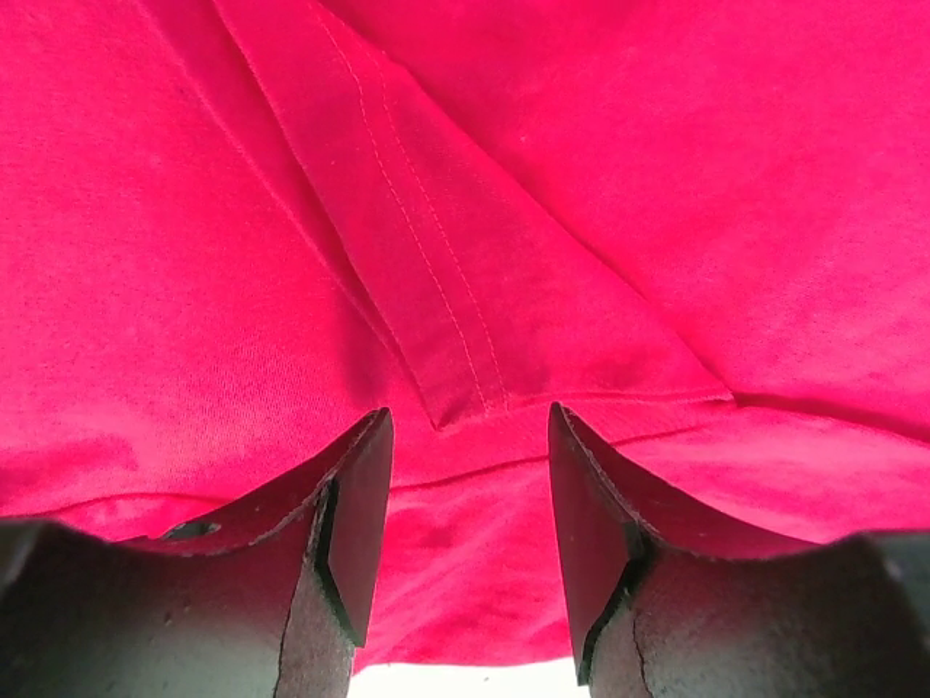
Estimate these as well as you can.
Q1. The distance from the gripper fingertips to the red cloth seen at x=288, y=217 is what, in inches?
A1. 2.6

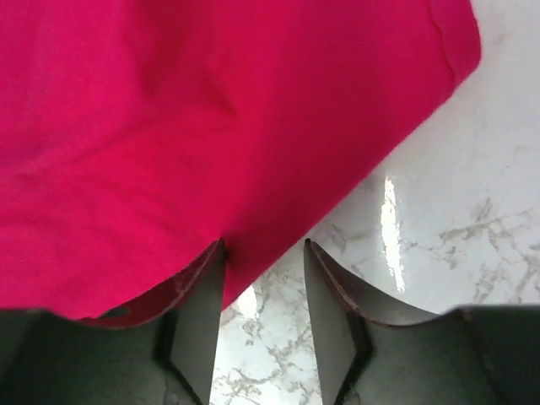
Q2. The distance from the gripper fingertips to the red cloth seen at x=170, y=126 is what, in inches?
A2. 2.8

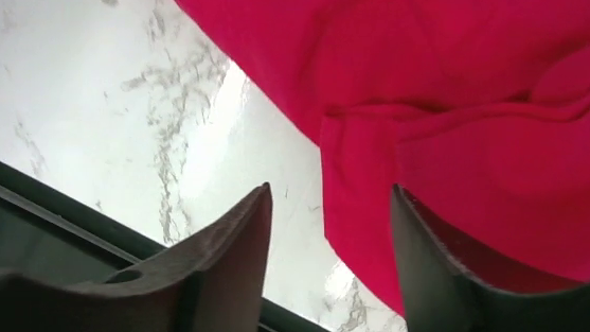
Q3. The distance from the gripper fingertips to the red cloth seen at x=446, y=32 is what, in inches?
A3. 5.1

